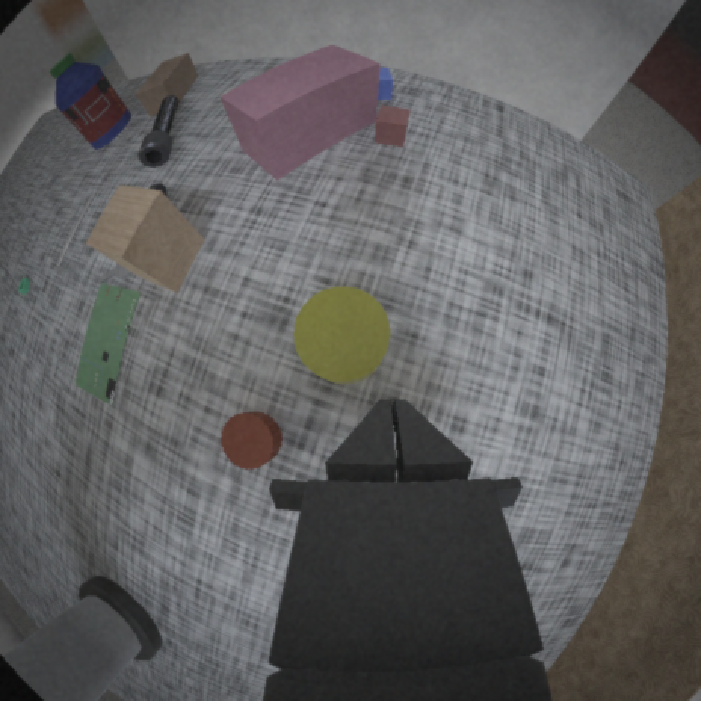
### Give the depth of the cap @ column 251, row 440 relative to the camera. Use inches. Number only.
5.8

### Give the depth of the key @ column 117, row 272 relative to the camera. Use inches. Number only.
7.2

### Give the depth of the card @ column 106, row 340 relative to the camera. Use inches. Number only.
7.0

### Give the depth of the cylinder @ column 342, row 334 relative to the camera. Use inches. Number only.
5.3

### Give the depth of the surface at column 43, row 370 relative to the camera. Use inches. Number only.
7.0

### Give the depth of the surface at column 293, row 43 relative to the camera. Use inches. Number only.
15.0

